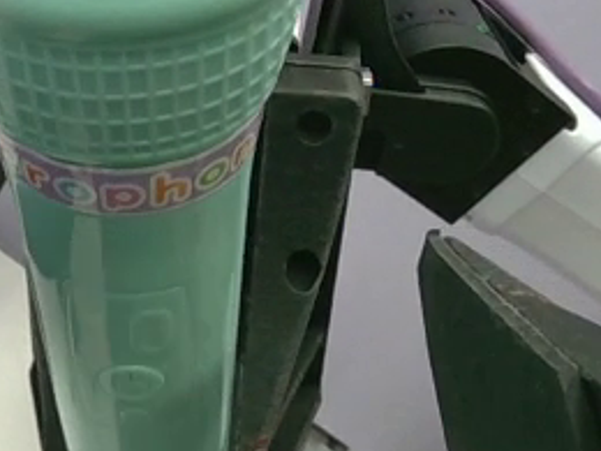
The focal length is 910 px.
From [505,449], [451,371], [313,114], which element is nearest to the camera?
[505,449]

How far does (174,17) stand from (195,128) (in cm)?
1.9

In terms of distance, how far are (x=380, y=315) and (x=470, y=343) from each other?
0.699m

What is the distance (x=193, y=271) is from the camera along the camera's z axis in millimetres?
132

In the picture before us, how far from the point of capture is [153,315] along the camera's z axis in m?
0.136

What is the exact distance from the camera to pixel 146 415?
15.6cm

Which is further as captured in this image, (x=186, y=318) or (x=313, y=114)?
(x=313, y=114)

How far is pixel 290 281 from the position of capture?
20.7 cm

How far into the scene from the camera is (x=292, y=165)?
7.81 inches

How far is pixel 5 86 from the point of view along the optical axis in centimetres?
9.8

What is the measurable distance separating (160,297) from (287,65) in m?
0.086

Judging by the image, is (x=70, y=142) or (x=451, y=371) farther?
(x=451, y=371)

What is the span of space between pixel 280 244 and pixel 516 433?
102 mm

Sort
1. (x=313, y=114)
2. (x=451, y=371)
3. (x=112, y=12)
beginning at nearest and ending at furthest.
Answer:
(x=112, y=12), (x=451, y=371), (x=313, y=114)

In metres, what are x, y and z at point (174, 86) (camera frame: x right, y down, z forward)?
(-0.014, -0.015, 0.099)

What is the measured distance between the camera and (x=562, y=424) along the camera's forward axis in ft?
0.302

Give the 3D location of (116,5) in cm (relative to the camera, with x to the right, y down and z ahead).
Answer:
(-1.8, -2.2, 8.7)

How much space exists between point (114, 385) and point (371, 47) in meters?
0.158

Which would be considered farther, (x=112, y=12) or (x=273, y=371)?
(x=273, y=371)

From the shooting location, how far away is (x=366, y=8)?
10.61 inches

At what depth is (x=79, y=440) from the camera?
0.167 metres

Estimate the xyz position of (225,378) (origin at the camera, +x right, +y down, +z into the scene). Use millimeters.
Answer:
(-14, 28, 168)
